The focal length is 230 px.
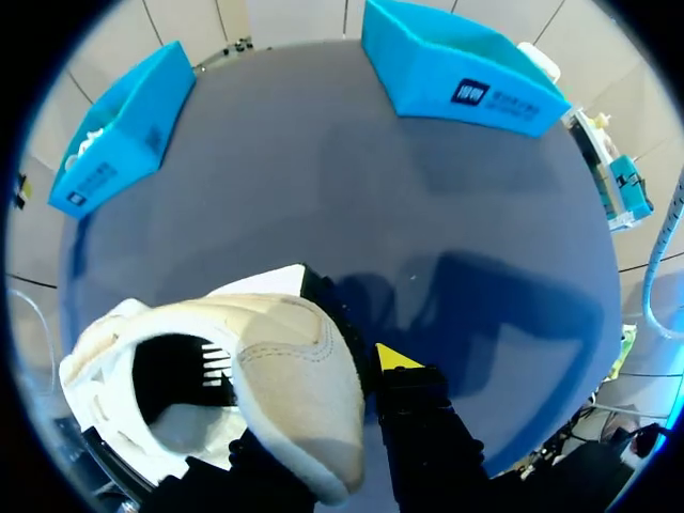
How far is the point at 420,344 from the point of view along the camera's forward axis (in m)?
0.238

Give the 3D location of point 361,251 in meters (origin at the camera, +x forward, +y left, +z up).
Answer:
(0.251, -0.005, 0.012)

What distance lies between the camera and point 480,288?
0.841ft

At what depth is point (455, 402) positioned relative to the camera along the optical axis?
227 mm

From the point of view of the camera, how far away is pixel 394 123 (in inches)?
11.44

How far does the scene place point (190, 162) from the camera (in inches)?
9.94

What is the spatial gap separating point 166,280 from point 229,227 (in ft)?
0.402

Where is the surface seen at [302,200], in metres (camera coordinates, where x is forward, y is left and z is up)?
(0.256, 0.065, 0.074)

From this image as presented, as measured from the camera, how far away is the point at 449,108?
0.275 m

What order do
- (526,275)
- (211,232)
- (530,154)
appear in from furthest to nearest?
(530,154) → (526,275) → (211,232)

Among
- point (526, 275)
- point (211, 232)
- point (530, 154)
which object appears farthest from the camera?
point (530, 154)

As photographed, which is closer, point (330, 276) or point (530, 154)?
point (330, 276)

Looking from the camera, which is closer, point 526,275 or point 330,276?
point 330,276

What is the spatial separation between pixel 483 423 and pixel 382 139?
43.4cm

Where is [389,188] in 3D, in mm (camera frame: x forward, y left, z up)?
(268, -40, 93)

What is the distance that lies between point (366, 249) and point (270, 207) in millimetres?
124

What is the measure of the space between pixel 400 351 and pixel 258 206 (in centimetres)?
23.8

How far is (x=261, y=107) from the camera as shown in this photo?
0.279 metres

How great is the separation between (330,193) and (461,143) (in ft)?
0.751

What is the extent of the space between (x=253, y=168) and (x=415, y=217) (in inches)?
8.66

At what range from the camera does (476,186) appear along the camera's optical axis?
283 millimetres

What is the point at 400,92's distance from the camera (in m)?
0.257

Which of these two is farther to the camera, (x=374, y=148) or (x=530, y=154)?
(x=530, y=154)
